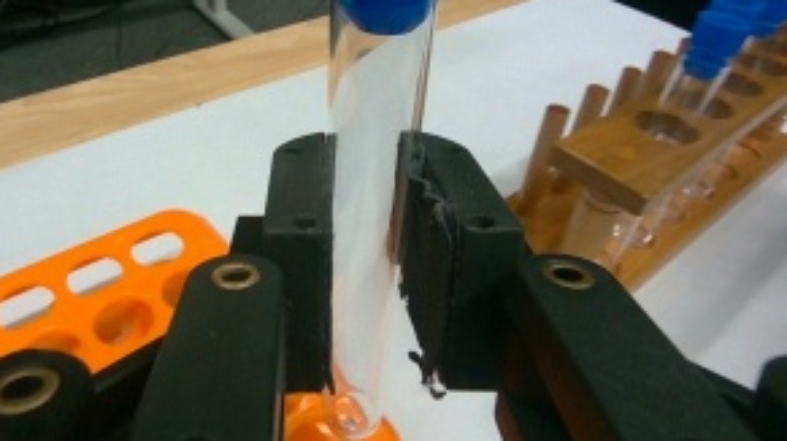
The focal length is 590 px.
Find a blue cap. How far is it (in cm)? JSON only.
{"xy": [718, 33], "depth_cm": 19.2}
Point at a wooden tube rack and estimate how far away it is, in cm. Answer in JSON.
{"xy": [607, 158], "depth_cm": 19.6}
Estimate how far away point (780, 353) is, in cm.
24.2
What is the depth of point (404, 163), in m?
0.08
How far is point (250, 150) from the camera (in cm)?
32.8
